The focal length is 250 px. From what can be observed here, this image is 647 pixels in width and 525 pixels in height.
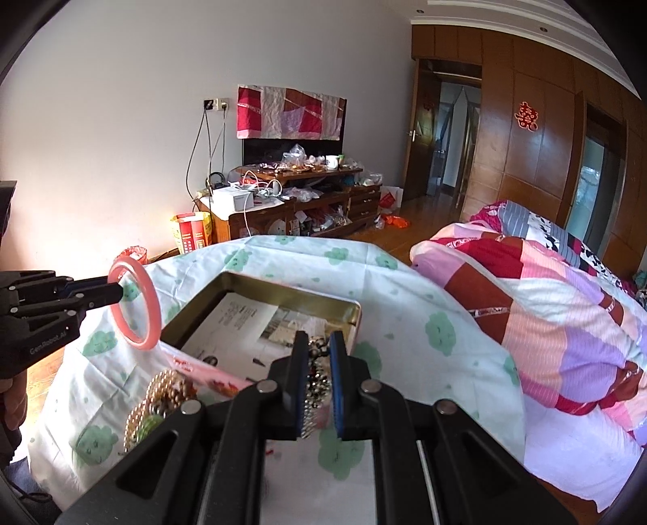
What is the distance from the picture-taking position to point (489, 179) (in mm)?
2181

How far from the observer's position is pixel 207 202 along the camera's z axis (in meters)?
1.36

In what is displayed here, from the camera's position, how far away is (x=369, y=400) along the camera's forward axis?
0.07 m

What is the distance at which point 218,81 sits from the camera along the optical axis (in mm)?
1112

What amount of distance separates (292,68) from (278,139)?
628mm

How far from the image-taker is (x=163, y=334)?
230mm

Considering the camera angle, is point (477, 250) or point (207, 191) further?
point (207, 191)

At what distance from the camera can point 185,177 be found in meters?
1.32

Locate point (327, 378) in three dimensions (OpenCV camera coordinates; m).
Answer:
(0.006, 0.051, 0.114)

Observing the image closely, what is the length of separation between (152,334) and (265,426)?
5.35 inches

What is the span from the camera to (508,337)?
38.2 centimetres

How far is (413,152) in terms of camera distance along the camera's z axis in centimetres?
280.3

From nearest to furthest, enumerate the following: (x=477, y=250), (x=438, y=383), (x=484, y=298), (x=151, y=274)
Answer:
(x=438, y=383)
(x=151, y=274)
(x=484, y=298)
(x=477, y=250)

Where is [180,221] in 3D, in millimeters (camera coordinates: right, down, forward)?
(-794, -320, 1285)

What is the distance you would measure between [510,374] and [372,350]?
0.20 m

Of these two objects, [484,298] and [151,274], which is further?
[484,298]

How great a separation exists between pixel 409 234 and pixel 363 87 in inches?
59.98

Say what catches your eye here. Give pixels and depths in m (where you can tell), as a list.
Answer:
- cluttered cabinet (308, 202): 1.562 m
- tin box (284, 299): 0.333 m
- gold bead bracelet (318, 388)
- bed (567, 324)
